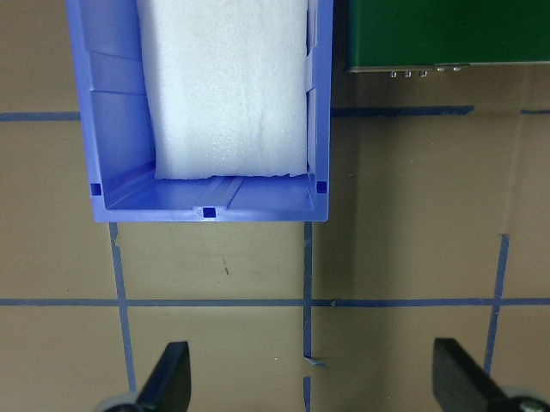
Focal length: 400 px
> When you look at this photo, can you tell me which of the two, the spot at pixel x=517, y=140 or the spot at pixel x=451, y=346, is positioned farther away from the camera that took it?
the spot at pixel x=517, y=140
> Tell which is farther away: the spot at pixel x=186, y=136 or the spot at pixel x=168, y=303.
the spot at pixel x=168, y=303
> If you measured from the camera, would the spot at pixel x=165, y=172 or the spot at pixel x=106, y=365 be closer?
the spot at pixel x=165, y=172
